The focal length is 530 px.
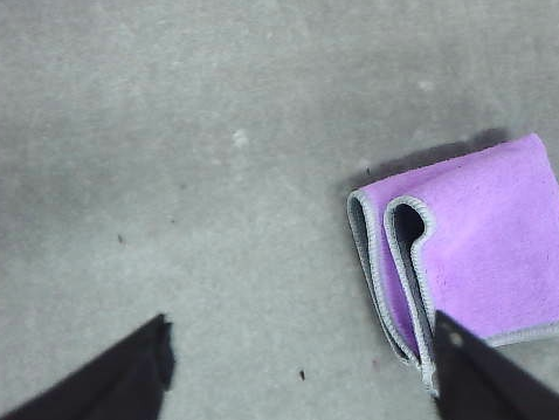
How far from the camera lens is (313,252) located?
312 mm

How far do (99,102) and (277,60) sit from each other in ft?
0.346

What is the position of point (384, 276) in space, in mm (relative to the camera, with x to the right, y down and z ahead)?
(60, 38, 303)

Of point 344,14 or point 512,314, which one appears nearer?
point 512,314

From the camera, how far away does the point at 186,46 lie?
1.017 ft

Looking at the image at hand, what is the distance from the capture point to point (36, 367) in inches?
10.76

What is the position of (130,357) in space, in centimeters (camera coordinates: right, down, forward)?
(-2.8, 2.8, 10.3)

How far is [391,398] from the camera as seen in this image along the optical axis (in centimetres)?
31.3

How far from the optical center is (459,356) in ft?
0.338

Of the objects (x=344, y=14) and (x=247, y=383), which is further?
(x=344, y=14)

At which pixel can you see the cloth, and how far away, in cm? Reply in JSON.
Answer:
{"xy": [484, 252], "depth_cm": 31.7}

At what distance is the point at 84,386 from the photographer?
92 mm

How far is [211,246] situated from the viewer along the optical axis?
0.983 ft

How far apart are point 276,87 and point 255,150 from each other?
4.2 cm

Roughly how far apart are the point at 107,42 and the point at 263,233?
13.8 centimetres

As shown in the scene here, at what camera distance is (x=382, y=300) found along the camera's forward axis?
302 mm

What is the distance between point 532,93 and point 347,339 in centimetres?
21.2

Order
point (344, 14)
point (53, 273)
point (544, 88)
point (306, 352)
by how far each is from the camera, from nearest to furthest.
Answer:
point (53, 273)
point (306, 352)
point (344, 14)
point (544, 88)
